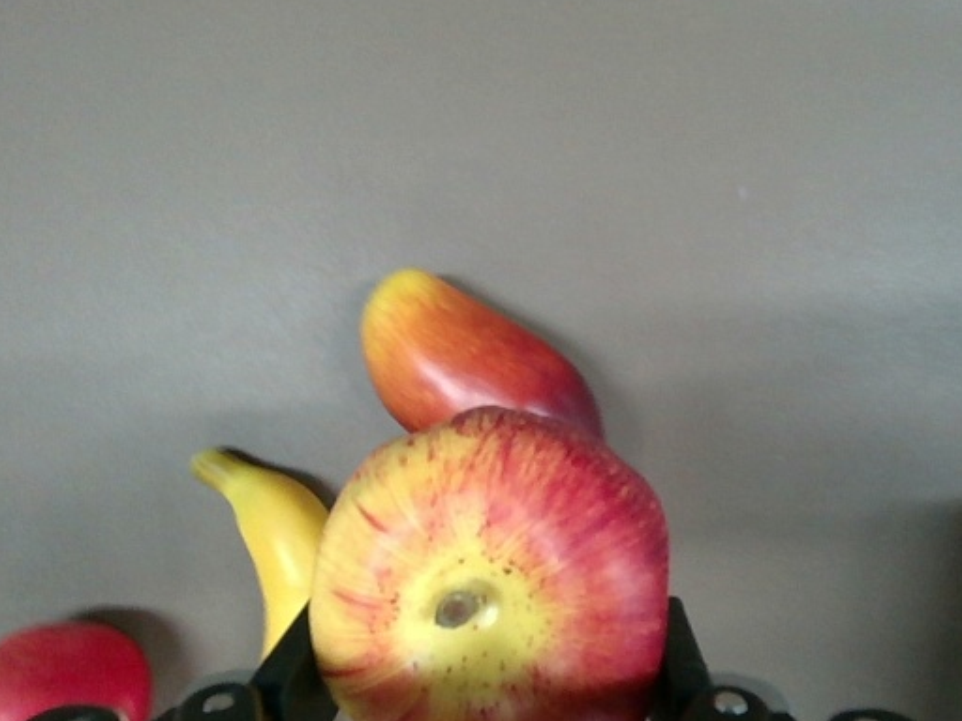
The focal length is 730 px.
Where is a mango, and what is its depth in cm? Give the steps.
Pixel: (468, 352)
Endpoints: (362, 347), (566, 359)
Size in pixels = sqrt((566 - 362)^2 + (359 - 347)^2) = 204 px
Actual size ≈ 8.4 cm
Distance = focal length * actual size / size in pixels = 730 * 8.4 / 204 = 30.1 cm
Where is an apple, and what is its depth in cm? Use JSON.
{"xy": [489, 605], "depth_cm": 12.1}
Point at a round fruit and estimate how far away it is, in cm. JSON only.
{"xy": [38, 690], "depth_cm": 29.0}
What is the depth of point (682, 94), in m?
0.332
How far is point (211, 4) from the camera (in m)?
0.333
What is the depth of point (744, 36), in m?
0.331
